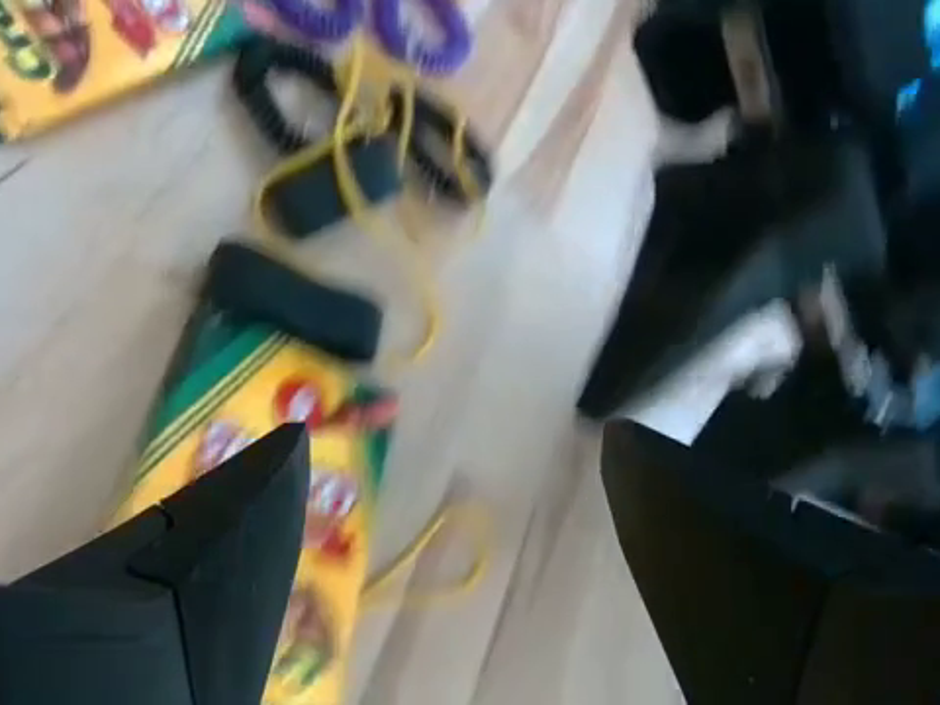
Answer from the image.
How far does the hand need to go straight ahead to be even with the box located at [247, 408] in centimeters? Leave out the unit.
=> 6.4
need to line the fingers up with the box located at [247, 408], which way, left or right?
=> left
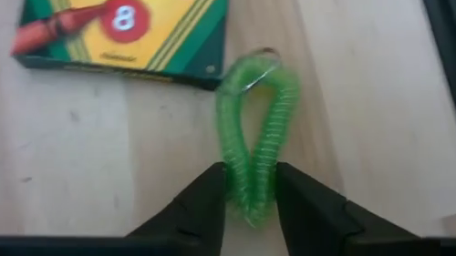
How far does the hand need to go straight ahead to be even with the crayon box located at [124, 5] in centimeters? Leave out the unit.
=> 1.1
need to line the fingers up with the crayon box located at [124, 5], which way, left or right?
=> left
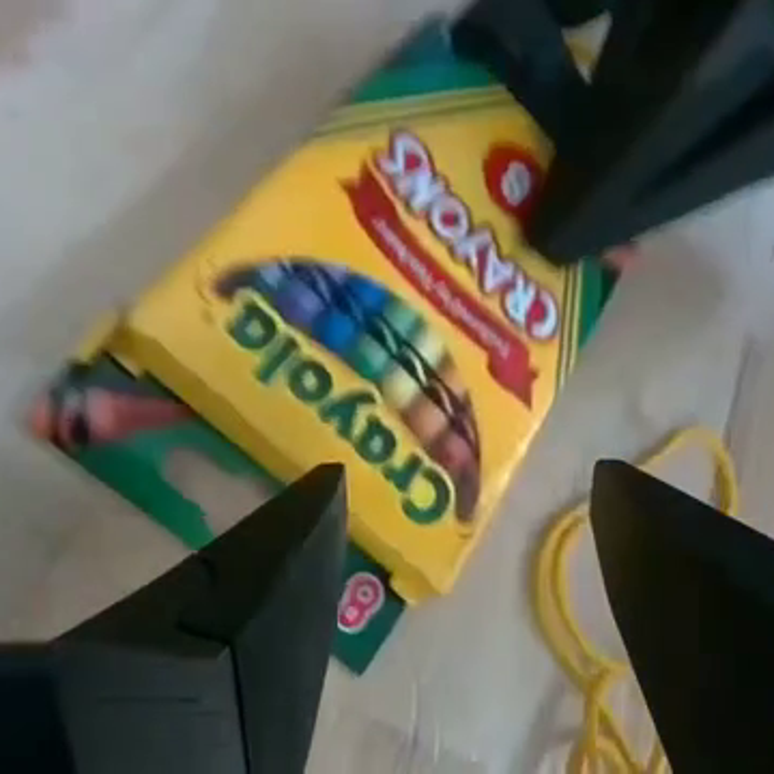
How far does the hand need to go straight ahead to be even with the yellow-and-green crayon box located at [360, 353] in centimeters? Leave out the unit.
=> 1.9
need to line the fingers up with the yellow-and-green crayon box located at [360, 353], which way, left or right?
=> left
